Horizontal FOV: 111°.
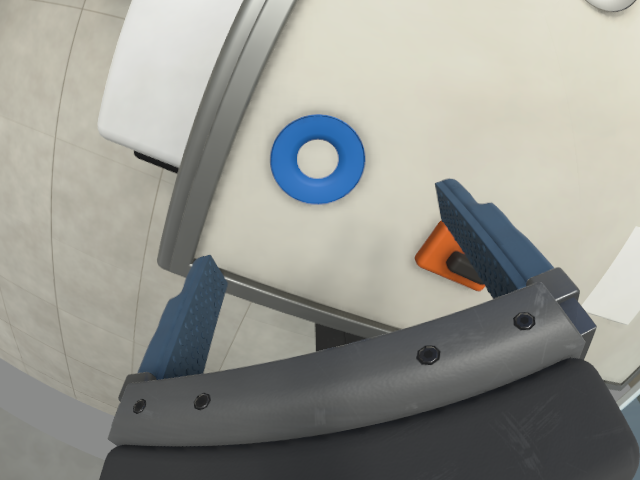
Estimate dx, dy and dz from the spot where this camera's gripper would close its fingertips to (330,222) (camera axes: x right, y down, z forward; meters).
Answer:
(0.007, -0.013, 0.123)

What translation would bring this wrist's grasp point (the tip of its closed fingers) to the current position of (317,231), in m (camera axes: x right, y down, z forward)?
(-0.004, -0.006, 0.128)

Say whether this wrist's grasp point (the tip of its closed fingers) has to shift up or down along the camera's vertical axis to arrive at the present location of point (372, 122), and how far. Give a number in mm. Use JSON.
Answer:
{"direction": "up", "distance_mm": 86}

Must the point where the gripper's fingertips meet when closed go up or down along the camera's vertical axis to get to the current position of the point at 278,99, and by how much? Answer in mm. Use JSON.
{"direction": "up", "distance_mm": 99}

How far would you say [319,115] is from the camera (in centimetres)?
22.5

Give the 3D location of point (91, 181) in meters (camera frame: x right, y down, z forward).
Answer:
(-0.887, -0.227, 1.063)

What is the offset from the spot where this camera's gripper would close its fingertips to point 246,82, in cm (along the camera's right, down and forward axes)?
(-5.2, -10.7, 5.3)

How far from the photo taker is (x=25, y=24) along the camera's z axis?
69.5 cm

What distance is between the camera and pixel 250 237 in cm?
28.3

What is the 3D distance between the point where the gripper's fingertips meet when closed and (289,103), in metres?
0.122

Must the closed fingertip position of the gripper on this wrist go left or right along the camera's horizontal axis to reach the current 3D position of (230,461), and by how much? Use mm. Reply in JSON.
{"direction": "left", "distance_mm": 18}

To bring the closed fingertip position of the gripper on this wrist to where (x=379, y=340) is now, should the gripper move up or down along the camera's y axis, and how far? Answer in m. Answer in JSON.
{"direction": "down", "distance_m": 0.023}

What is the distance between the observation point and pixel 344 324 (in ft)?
1.090

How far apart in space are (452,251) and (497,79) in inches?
6.07

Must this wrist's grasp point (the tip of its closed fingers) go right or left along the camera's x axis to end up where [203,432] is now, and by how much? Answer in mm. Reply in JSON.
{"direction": "left", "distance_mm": 26}

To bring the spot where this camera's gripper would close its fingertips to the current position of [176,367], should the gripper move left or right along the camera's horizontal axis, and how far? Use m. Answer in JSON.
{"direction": "left", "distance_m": 0.052}

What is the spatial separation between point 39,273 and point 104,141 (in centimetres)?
91.7

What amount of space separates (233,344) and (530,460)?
1650 mm

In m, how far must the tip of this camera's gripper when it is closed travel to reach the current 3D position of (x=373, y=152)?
0.120

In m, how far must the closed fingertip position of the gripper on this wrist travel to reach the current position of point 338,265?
0.150
